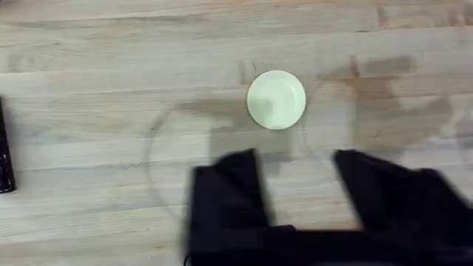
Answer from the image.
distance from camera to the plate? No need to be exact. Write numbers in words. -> fifty-three centimetres
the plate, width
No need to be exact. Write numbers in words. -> twelve centimetres
